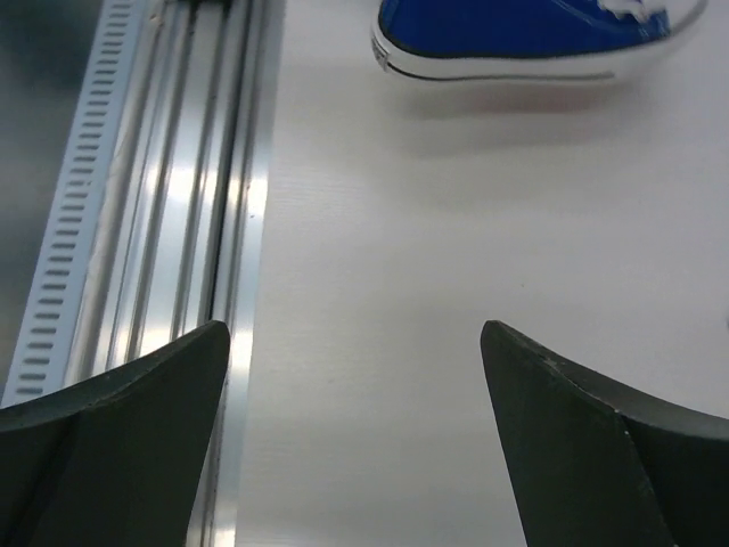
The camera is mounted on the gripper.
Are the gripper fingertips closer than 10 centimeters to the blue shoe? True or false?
False.
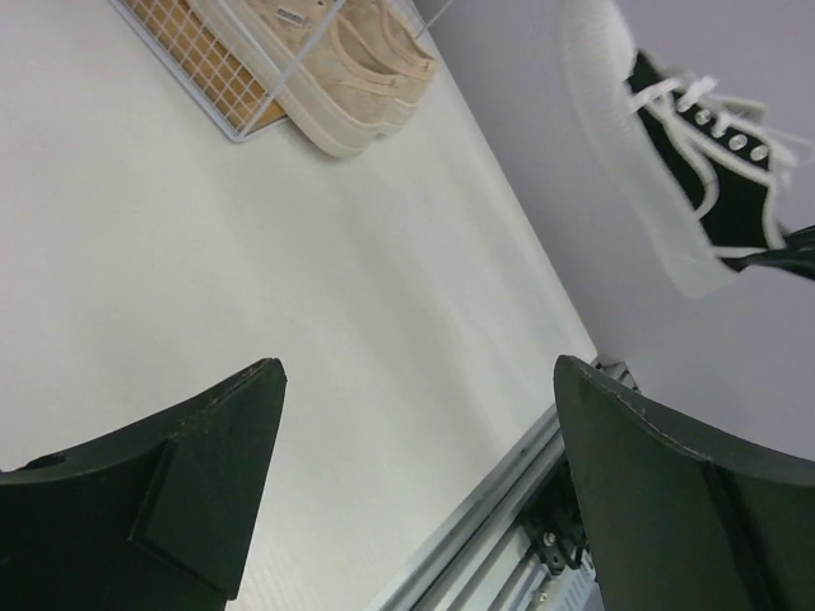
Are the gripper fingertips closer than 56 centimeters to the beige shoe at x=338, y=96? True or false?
True.
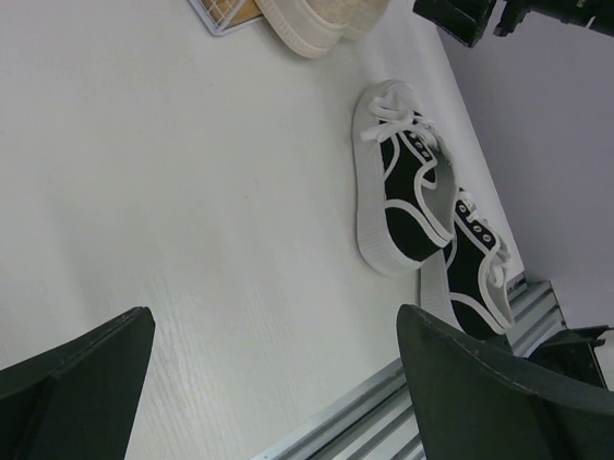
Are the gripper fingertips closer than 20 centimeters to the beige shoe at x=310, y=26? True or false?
False.
